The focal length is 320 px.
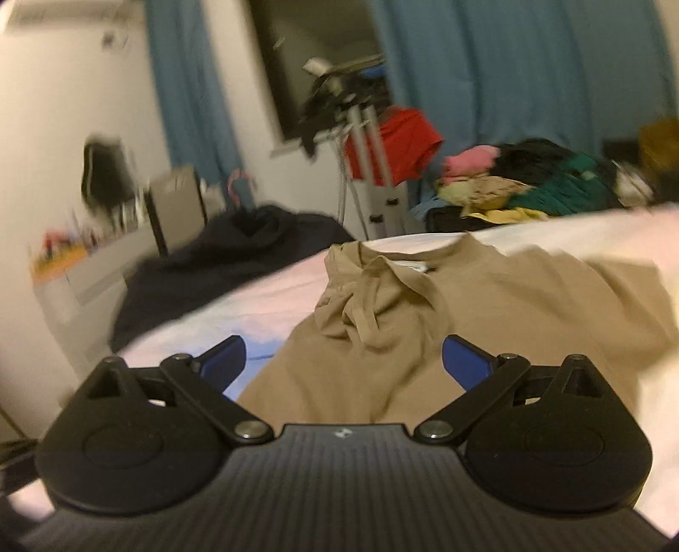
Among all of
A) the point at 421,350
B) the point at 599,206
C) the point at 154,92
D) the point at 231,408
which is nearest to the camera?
the point at 231,408

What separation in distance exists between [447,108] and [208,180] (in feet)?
4.59

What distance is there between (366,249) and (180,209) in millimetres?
1124

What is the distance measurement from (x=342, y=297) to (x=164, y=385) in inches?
13.05

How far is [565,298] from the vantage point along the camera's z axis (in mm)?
279

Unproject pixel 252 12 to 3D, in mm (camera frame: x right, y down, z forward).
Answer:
(-572, -1547, 1416)

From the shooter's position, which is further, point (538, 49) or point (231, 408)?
point (538, 49)

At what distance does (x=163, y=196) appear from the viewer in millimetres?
1173

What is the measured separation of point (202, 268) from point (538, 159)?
1178mm

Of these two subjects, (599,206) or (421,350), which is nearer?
(421,350)

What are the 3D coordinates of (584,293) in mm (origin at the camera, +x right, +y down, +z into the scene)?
(266, 32, 276)

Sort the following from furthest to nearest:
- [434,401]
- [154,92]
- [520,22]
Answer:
[154,92], [520,22], [434,401]

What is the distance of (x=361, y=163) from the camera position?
3.339 feet

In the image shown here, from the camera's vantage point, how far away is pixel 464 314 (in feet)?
1.10

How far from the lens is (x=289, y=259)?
57.9 centimetres

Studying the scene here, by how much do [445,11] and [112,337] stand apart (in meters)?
1.65

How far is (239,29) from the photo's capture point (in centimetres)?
140.7

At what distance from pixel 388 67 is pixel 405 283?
1219 millimetres

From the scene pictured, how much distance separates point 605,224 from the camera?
16.04 inches

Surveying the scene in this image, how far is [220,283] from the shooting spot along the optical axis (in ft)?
1.77

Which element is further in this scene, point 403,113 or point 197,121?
point 197,121

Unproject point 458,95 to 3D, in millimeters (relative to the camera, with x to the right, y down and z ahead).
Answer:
(492, -735, 1170)

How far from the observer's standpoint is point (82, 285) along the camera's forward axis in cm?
87.8
